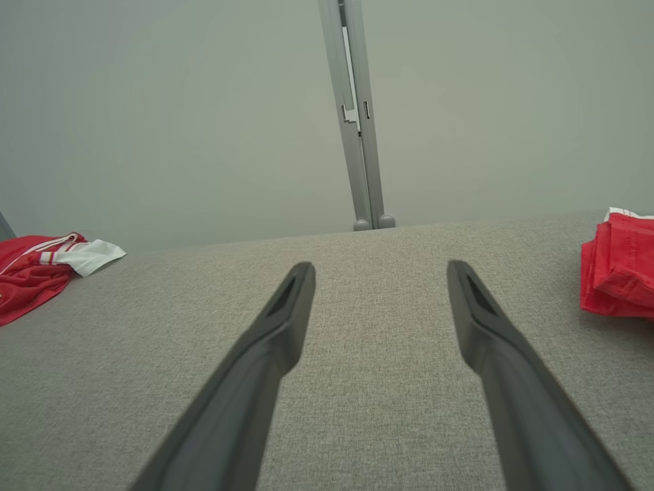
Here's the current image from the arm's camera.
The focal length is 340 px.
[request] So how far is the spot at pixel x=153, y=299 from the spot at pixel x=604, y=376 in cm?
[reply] 41.2 cm
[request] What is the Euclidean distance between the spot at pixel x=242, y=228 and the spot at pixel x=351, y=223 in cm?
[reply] 25.7 cm
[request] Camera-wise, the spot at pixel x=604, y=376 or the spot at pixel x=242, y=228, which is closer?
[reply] The spot at pixel x=604, y=376
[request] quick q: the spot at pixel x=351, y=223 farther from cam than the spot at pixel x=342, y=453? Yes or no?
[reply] Yes
